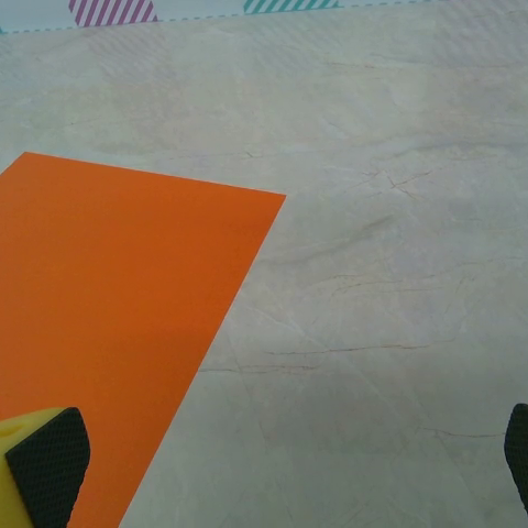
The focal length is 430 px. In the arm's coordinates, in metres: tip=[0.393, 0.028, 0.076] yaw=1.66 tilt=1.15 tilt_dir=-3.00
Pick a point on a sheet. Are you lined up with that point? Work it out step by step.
Sheet: at (86, 319)
Spot straight below the gripper: (317, 494)
Offset right in the picture ≈ -0.104 m
Offset up in the picture ≈ 0.075 m
Picture right, in the arm's axes = (cos(yaw), sin(yaw)) = (cos(1.66), sin(1.66)) = (-0.089, 0.996)
Picture up, in the arm's axes = (-sin(yaw), cos(yaw)) = (-0.996, -0.089)
Move = offset right × picture right + offset up × picture up = -0.104 × (-0.089, 0.996) + 0.075 × (-0.996, -0.089) = (-0.065, -0.110) m
Target = tip + move = (0.393, 0.028) + (-0.065, -0.110) = (0.328, -0.082) m
Length of the move = √((-0.065)² + (-0.110)²) = 0.128 m
Lined up (within 0.02 m)? 0.128 ≥ 0.02, so no
